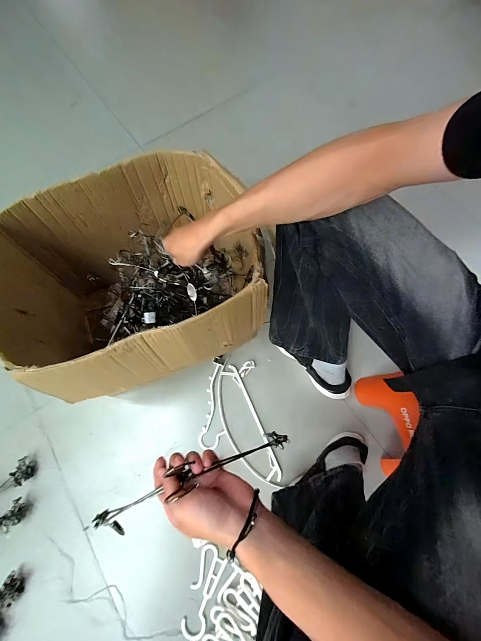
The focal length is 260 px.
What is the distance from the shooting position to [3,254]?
58.5 cm

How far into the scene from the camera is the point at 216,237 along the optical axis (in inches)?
16.78

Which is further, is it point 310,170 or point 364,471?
point 364,471

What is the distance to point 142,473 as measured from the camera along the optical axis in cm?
69.4

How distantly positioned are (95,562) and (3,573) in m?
0.234

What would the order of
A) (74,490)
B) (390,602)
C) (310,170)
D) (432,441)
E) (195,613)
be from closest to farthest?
(390,602) < (310,170) < (432,441) < (195,613) < (74,490)

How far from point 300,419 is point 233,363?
0.257m

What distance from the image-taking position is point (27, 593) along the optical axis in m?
0.601

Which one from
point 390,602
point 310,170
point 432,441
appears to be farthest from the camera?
point 432,441

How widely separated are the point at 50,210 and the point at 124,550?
0.874 metres

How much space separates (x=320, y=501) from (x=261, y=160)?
1627 millimetres

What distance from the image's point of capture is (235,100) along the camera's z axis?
4.292 feet

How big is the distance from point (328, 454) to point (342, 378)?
19.1cm

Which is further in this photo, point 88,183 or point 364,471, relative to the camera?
point 364,471

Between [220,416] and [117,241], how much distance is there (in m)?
0.607

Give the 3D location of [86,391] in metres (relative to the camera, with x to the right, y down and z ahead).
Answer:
(-0.329, 0.152, 0.542)

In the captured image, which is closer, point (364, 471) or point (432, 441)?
point (432, 441)

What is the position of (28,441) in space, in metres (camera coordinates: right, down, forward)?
(-0.626, 0.359, 0.735)

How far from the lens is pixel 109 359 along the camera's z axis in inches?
18.49

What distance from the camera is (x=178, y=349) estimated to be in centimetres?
53.3

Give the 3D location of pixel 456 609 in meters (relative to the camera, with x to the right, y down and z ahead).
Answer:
(0.229, 0.308, 0.280)

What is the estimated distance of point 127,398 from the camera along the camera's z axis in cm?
77.1

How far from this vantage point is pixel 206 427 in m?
0.741
